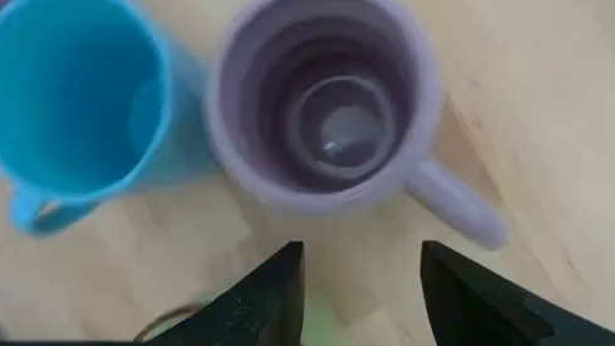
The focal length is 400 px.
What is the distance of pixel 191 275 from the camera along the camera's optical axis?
261 millimetres

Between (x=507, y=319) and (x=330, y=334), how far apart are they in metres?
0.197

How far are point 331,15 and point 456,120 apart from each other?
0.379ft

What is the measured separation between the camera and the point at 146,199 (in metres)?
0.267

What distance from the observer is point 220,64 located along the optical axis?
143mm

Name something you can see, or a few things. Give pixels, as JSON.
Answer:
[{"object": "ribbed lilac mug", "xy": [323, 95]}]

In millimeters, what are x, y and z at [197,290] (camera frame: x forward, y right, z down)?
(260, -70, 76)

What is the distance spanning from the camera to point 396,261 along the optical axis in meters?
0.236

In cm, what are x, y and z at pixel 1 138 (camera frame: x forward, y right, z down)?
(17.3, -12.6, -1.4)

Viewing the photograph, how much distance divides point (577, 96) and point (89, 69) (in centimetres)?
26.4

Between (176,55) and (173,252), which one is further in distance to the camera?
(173,252)

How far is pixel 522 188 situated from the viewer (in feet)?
0.728

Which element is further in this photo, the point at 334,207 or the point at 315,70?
the point at 315,70

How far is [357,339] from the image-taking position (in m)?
0.240

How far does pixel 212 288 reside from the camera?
0.847 feet

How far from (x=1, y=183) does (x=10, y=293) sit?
7.7 cm

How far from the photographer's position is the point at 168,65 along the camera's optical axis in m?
0.160

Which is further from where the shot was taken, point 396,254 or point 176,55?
point 396,254
